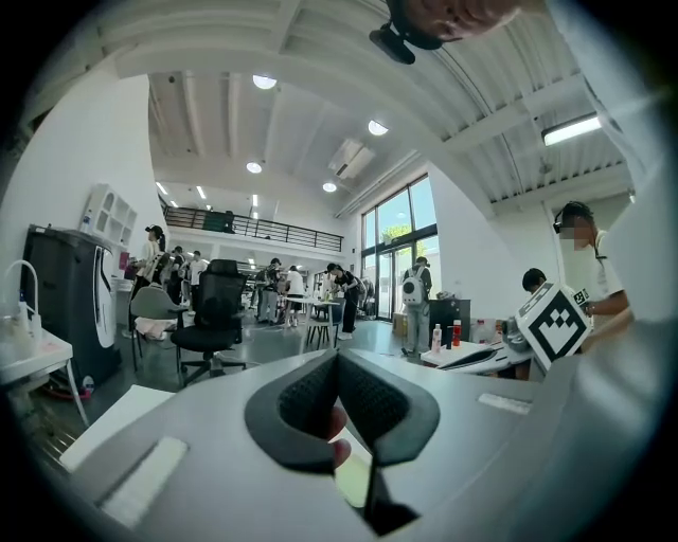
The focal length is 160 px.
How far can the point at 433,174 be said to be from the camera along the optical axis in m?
3.361

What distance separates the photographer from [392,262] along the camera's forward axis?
5019 millimetres

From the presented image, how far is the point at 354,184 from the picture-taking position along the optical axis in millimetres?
5889

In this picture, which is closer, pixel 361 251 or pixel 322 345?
pixel 322 345

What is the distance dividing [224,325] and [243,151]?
642.7 cm

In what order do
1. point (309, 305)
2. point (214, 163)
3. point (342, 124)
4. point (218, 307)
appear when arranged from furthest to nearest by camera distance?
1. point (214, 163)
2. point (342, 124)
3. point (309, 305)
4. point (218, 307)

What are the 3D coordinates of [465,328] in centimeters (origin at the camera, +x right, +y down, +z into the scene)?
(207.6, 95.7, 212.3)

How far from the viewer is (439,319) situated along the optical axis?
7.746 ft

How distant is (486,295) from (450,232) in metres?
1.510

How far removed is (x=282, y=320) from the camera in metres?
3.727

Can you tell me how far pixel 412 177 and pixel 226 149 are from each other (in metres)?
6.573

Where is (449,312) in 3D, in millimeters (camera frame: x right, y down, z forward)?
(1770, 679, 2204)

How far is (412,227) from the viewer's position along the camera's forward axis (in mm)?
4333

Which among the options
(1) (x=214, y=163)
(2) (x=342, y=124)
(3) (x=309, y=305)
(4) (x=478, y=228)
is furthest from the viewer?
(1) (x=214, y=163)

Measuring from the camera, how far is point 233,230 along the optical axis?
5.293m

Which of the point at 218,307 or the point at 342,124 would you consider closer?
the point at 218,307

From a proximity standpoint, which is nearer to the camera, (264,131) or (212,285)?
(212,285)

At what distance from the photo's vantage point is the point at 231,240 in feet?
16.131

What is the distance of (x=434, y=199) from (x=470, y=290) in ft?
7.480

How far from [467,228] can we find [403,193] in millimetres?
2709

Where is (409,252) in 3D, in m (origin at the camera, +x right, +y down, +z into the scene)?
(2.101, -0.530, 4.487)

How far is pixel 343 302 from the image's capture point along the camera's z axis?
8.203 ft

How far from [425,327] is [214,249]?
6.327m
